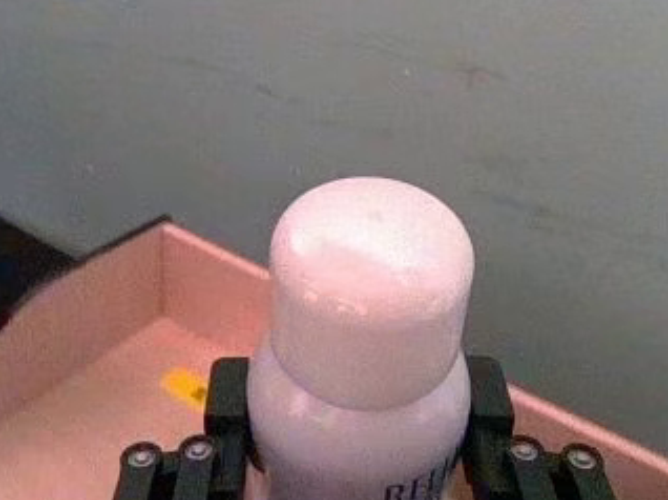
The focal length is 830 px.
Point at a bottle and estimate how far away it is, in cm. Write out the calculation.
Location: (356, 379)
Endpoints: (248, 371), (467, 378)
Size in pixels = √((467 − 248)² + (378 − 371)²) = 219 px
True size ≈ 3.8 cm
Depth = focal length × true size / size in pixels = 830 × 3.8 / 219 = 14.4 cm
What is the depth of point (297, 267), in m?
0.13
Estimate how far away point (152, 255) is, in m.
0.40
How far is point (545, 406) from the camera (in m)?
0.30
